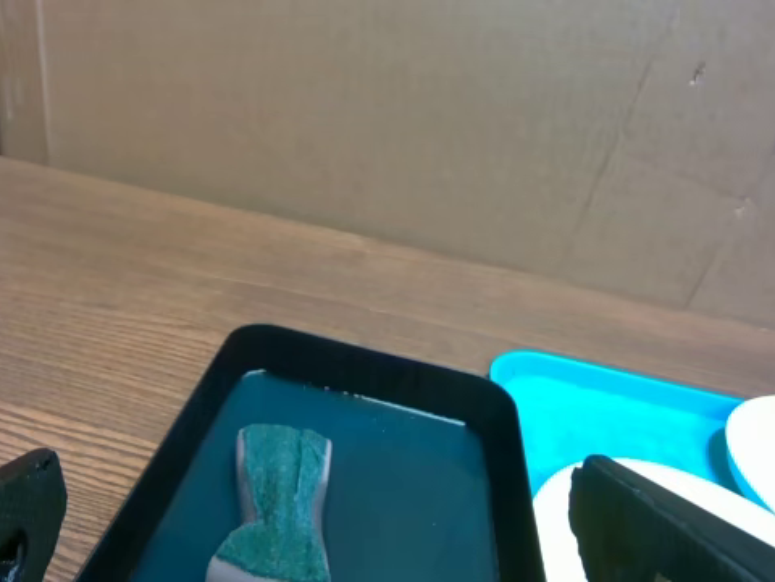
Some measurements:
From the wrist cam's point of view, where is the black tray at pixel (427, 500) relative to the gripper's aim, horizontally and vertically, in mm? Reply in plain English.
Answer: The sideways and vertical offset from the gripper's axis to the black tray at pixel (427, 500) is 61mm to the right and 165mm down.
Which way should the end effector shift to line up with the cyan-blue tray at pixel (596, 409), left or right? Reply in plain English.
Answer: To center on the cyan-blue tray at pixel (596, 409), the arm must translate right.
depth from camera for the black tray at pixel (427, 500)
Report lengths in mm. Reply in plain English.
Answer: The distance between the lens and the black tray at pixel (427, 500) is 298mm.
